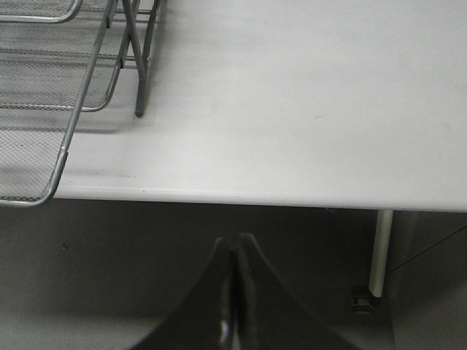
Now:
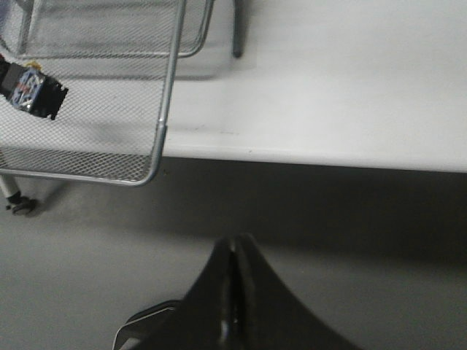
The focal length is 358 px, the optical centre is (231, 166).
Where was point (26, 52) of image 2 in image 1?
out of view
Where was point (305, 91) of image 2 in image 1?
[194, 145]
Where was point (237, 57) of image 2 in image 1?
[139, 116]
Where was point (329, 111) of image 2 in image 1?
[212, 161]
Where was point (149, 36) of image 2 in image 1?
[60, 95]
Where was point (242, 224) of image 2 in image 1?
[146, 299]
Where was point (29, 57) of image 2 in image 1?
out of view
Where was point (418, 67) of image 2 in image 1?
[277, 132]
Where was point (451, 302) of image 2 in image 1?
out of view
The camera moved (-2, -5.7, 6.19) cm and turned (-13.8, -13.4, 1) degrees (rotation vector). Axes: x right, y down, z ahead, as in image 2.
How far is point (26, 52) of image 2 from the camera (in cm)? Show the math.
Match in image 1: out of view, so can't triangulate
Depth by eye ≈ 45.8 cm
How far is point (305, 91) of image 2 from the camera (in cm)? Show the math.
Match in image 1: (194, 145)
Lens distortion: small
Without the rotation = (194, 145) rotated by (13.8, 13.4, -1) degrees = (278, 55)
Parallax in y = 55 − 91 = -36 px
Pixels from centre = 55 − 166 = -111 px
Depth = (focal length × move down − pixels from centre × move ahead) / parallax = (358 × (-5.7) − (-111) × 6.19) / (-36) = (-2040.6 − (-687.09)) / (-36) = -1353.51 / (-36) = 37.6 cm
